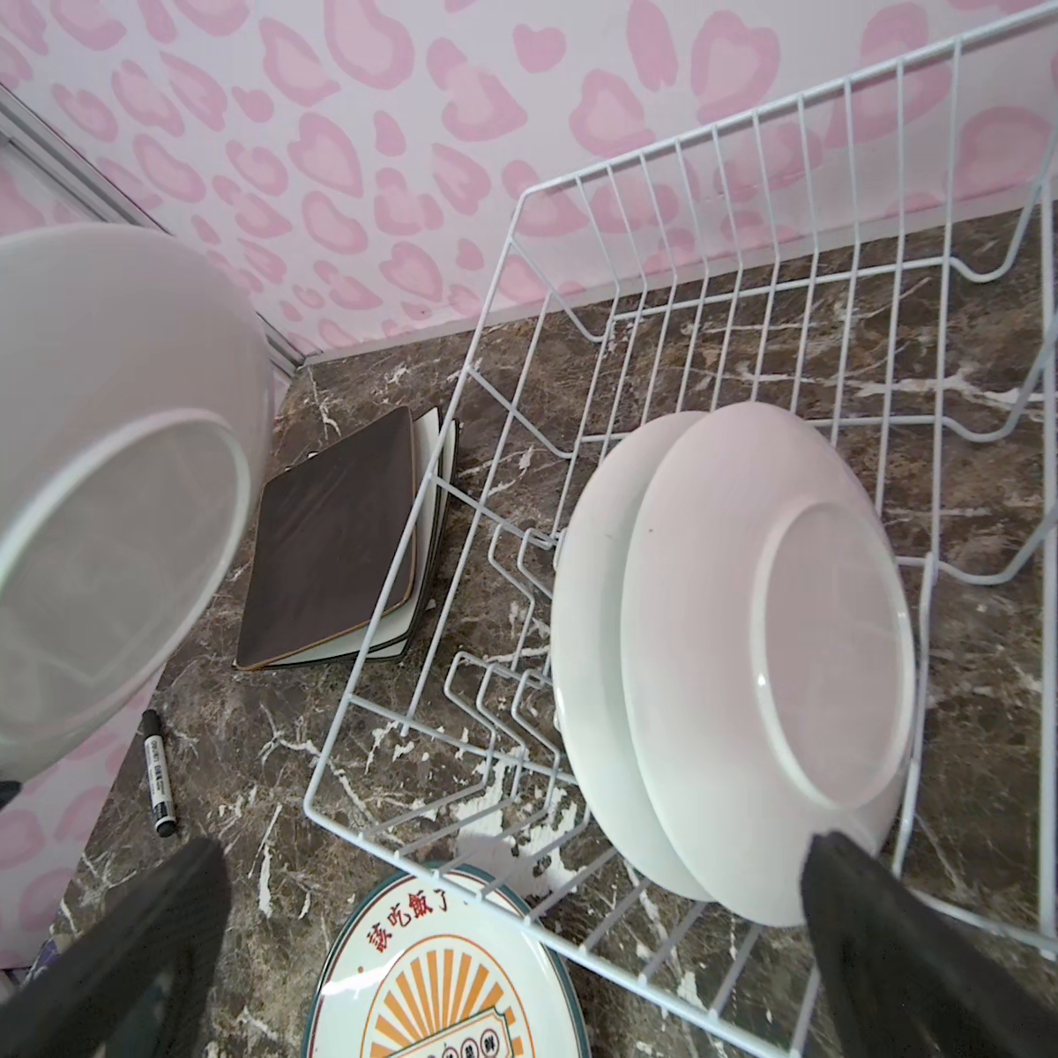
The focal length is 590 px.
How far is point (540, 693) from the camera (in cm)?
41.2
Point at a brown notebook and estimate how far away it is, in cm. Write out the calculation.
Position in the image: (338, 540)
Edge pixels: (329, 659), (368, 424)
Apparent span = √((368 - 329)² + (659 - 424)²) = 238 px
Actual span ≈ 21.4 cm
Depth = focal length · actual span / apparent span = 590 · 21.4 / 238 = 53.1 cm
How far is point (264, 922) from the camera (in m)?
0.453
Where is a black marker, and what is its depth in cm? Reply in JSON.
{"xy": [160, 774], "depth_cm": 58.0}
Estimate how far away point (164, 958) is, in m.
0.080
